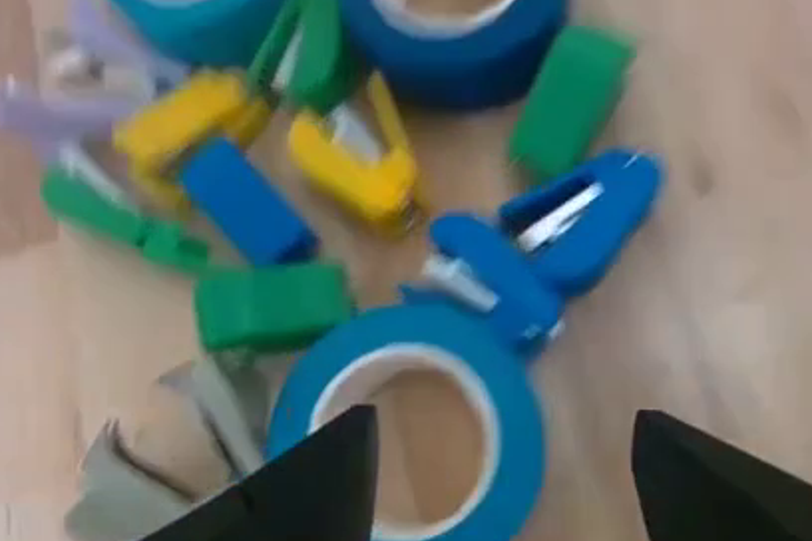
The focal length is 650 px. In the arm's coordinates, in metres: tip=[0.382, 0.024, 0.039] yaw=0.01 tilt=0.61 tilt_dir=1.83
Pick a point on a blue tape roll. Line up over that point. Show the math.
Blue tape roll: at (406, 440)
Going straight down, the gripper lands at: (520, 440)
Gap right in the picture ~ -0.030 m
Gap up in the picture ~ 0.001 m
Picture right, in the arm's axes = (cos(yaw), sin(yaw)) = (cos(0.01), sin(0.01)) = (1.000, 0.010)
Picture up, in the arm's axes = (-sin(yaw), cos(yaw)) = (-0.010, 1.000)
Move = gap right * picture right + gap up * picture up = -0.030 * (1.000, 0.010) + 0.001 * (-0.010, 1.000) = (-0.030, 0.001) m
New position = tip + move = (0.382, 0.024) + (-0.030, 0.001) = (0.352, 0.025) m
Distance to move = sqrt((-0.030)**2 + 0.001**2) = 0.030 m
Lined up to begin with (within 0.02 m)? 0.030 >= 0.02, so no
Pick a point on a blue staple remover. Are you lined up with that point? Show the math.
Blue staple remover: at (536, 241)
Going straight down, the gripper lands at: (520, 440)
Gap right in the picture ~ 0.003 m
Gap up in the picture ~ 0.047 m
Picture right, in the arm's axes = (cos(yaw), sin(yaw)) = (cos(0.01), sin(0.01)) = (1.000, 0.010)
Picture up, in the arm's axes = (-sin(yaw), cos(yaw)) = (-0.010, 1.000)
Move = gap right * picture right + gap up * picture up = 0.003 * (1.000, 0.010) + 0.047 * (-0.010, 1.000) = (0.003, 0.047) m
New position = tip + move = (0.382, 0.024) + (0.003, 0.047) = (0.385, 0.071) m
Distance to move = sqrt(0.003**2 + 0.047**2) = 0.047 m
Lined up (within 0.02 m)? 0.047 >= 0.02, so no
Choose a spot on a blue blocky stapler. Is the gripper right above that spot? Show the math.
Blue blocky stapler: at (247, 201)
Going straight down, the gripper lands at: (520, 440)
Gap right in the picture ~ -0.069 m
Gap up in the picture ~ 0.061 m
Picture right, in the arm's axes = (cos(yaw), sin(yaw)) = (cos(0.01), sin(0.01)) = (1.000, 0.010)
Picture up, in the arm's axes = (-sin(yaw), cos(yaw)) = (-0.010, 1.000)
Move = gap right * picture right + gap up * picture up = -0.069 * (1.000, 0.010) + 0.061 * (-0.010, 1.000) = (-0.070, 0.060) m
New position = tip + move = (0.382, 0.024) + (-0.070, 0.060) = (0.312, 0.084) m
Distance to move = sqrt((-0.070)**2 + 0.060**2) = 0.092 m
Lined up (within 0.02 m)? 0.092 >= 0.02, so no
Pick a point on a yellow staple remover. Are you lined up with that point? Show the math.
Yellow staple remover: at (357, 162)
Going straight down, the gripper lands at: (520, 440)
Gap right in the picture ~ -0.040 m
Gap up in the picture ~ 0.070 m
Picture right, in the arm's axes = (cos(yaw), sin(yaw)) = (cos(0.01), sin(0.01)) = (1.000, 0.010)
Picture up, in the arm's axes = (-sin(yaw), cos(yaw)) = (-0.010, 1.000)
Move = gap right * picture right + gap up * picture up = -0.040 * (1.000, 0.010) + 0.070 * (-0.010, 1.000) = (-0.041, 0.070) m
New position = tip + move = (0.382, 0.024) + (-0.041, 0.070) = (0.341, 0.094) m
Distance to move = sqrt((-0.041)**2 + 0.070**2) = 0.081 m
Lined up (within 0.02 m)? 0.081 >= 0.02, so no
